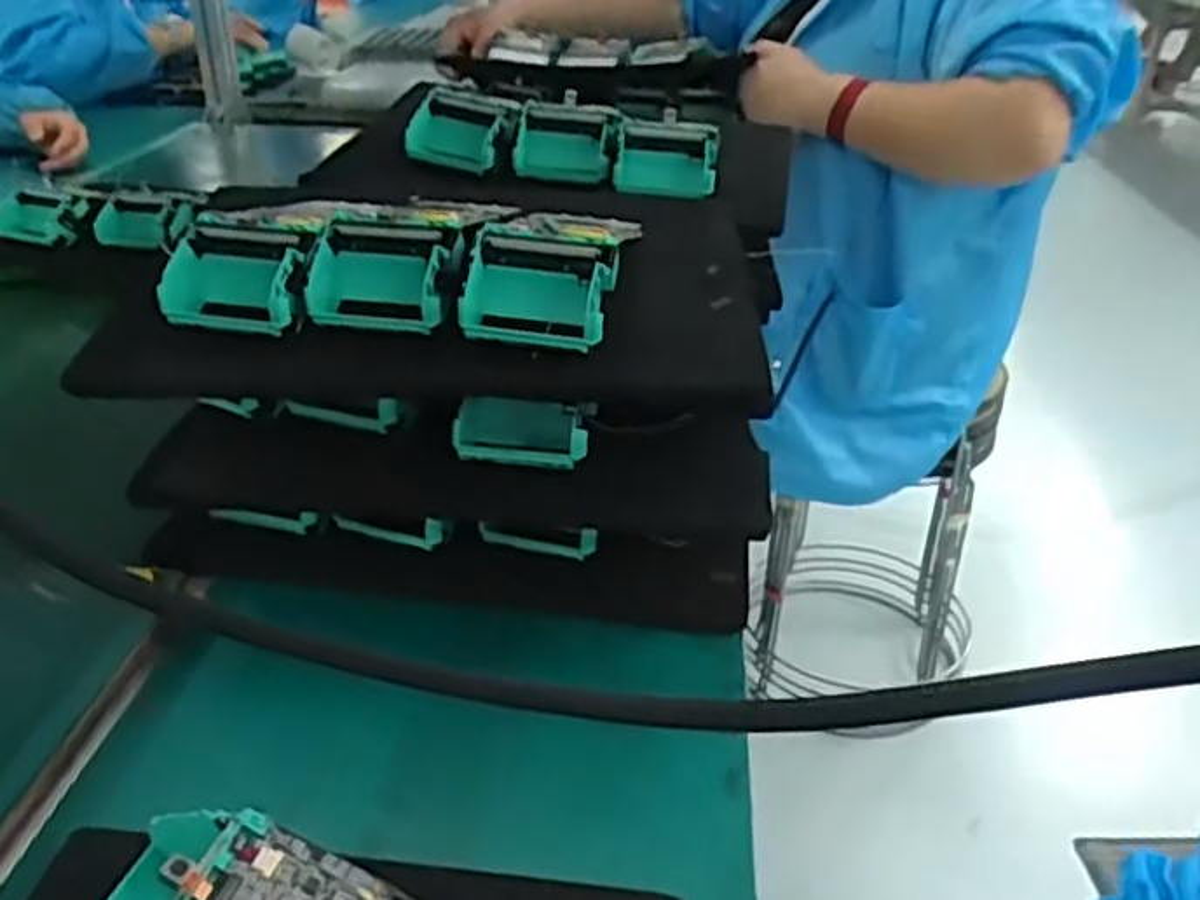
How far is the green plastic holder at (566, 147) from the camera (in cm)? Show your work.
Endpoints: (519, 118), (621, 118)
Actual size: about 7.3 cm
Size in pixels = 621 - 519 = 102 px
Focal length: about 1000 px
Distance = focal length * actual size / size in pixels = 1000 * 7.3 / 102 = 71.6 cm
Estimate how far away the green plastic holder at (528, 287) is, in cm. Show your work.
Endpoints: (469, 254), (616, 284)
Actual size: about 7.2 cm
Size in pixels = sqrt((616 - 469)^2 + (284 - 254)^2) = 150 px
Distance = focal length * actual size / size in pixels = 1000 * 7.2 / 150 = 48.0 cm
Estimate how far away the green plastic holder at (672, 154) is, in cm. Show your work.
Endpoints: (615, 159), (717, 158)
Actual size: about 7.1 cm
Size in pixels = sqrt((717 - 615)^2 + (159 - 158)^2) = 102 px
Distance = focal length * actual size / size in pixels = 1000 * 7.1 / 102 = 69.6 cm
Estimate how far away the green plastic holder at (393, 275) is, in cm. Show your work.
Endpoints: (315, 252), (462, 250)
Actual size: about 7.4 cm
Size in pixels = sqrt((462 - 315)^2 + (252 - 250)^2) = 147 px
Distance = focal length * actual size / size in pixels = 1000 * 7.4 / 147 = 50.3 cm
